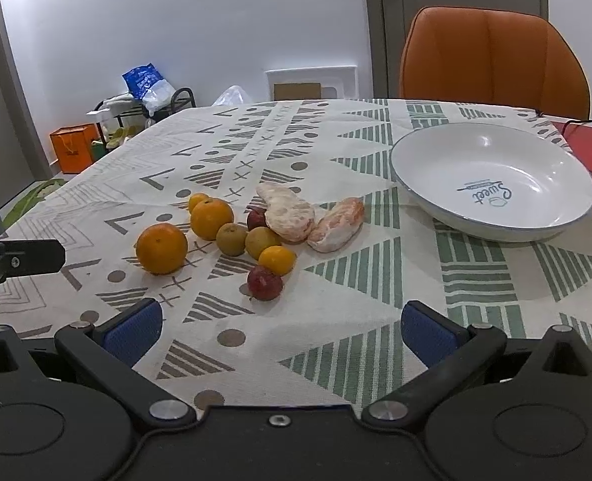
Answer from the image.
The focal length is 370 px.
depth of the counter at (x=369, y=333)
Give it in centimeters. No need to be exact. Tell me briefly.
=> The estimated depth of the counter at (x=369, y=333) from the camera is 23 cm.
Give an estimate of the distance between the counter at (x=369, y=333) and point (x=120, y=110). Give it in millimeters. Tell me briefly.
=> The counter at (x=369, y=333) and point (x=120, y=110) are 2113 mm apart.
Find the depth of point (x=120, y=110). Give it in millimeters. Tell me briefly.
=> The camera sees point (x=120, y=110) at a depth of 1885 mm.
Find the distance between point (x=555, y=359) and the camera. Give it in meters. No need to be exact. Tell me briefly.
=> The depth of point (x=555, y=359) is 0.07 m.
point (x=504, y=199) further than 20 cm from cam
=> yes
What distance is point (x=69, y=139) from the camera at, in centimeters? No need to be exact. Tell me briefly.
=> The z-distance from the camera to point (x=69, y=139) is 218 cm.
